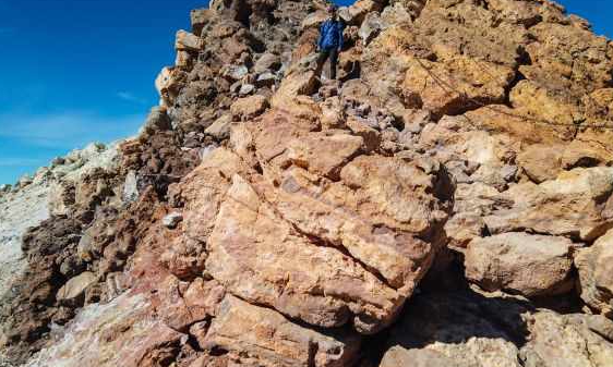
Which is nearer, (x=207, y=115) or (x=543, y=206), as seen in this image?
(x=543, y=206)

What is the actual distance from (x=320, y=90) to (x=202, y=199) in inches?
264

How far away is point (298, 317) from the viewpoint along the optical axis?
8208 millimetres

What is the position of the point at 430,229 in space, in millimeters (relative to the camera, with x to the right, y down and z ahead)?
(2522, 933, 7910)

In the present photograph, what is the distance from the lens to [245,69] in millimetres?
18305

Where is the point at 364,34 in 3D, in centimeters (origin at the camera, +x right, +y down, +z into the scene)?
(251, -643, 1675)

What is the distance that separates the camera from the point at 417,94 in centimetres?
1331

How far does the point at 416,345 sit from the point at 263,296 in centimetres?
346

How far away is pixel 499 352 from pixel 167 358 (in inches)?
286

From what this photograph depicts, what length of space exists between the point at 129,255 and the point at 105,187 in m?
4.32

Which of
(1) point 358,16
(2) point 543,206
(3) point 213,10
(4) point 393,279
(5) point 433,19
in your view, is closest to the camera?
(4) point 393,279

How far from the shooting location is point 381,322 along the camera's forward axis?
26.3ft

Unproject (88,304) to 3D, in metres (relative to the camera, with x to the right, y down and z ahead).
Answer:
(-6.43, 3.58, 11.54)

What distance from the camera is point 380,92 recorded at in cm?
1416

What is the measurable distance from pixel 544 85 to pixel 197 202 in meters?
11.7

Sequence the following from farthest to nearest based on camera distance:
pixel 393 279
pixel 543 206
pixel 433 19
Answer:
pixel 433 19
pixel 543 206
pixel 393 279

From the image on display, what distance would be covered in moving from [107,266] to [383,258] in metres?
8.77

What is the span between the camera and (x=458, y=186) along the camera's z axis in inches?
451

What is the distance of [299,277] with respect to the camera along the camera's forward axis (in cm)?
822

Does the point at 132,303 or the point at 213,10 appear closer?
the point at 132,303

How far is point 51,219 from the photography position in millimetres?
15603

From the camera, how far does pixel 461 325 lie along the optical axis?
866cm

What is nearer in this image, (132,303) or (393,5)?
(132,303)
